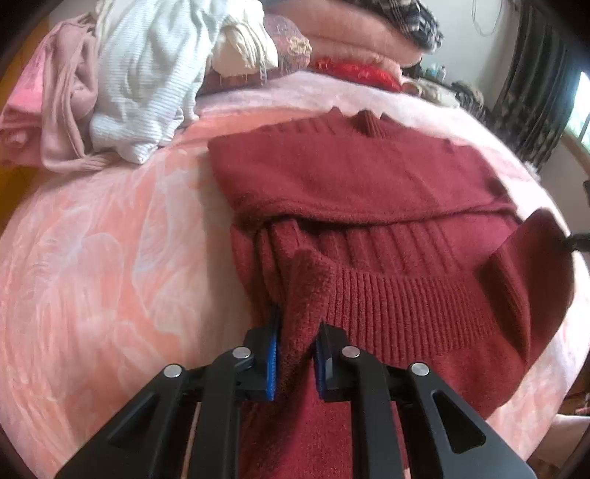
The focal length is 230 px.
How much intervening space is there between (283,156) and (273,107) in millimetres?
215

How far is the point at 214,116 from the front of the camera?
349 millimetres

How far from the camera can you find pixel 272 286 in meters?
0.145

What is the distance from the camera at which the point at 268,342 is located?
0.279ft

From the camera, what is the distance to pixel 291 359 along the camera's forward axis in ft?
0.294

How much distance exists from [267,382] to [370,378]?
1.34 inches

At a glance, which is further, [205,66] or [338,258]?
[205,66]

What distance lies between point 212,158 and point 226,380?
232 mm

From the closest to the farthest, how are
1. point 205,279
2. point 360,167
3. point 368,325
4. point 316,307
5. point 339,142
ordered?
point 316,307 < point 368,325 < point 205,279 < point 360,167 < point 339,142

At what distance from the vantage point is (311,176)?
0.697ft

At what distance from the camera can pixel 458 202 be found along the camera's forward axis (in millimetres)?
228

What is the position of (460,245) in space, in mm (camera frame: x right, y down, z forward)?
(181, 4, 200)

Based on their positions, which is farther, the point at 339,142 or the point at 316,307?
the point at 339,142

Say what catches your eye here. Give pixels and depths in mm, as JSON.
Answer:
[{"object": "pink blanket", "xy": [110, 257], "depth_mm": 171}, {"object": "red sweater", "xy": [369, 177], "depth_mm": 223}, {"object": "white ribbed garment", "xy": [147, 84], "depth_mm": 222}]

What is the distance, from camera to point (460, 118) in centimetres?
54.9

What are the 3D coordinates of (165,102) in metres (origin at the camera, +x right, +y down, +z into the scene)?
(-0.179, -0.194, 0.236)

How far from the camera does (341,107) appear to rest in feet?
1.323

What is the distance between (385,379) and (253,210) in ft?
0.496
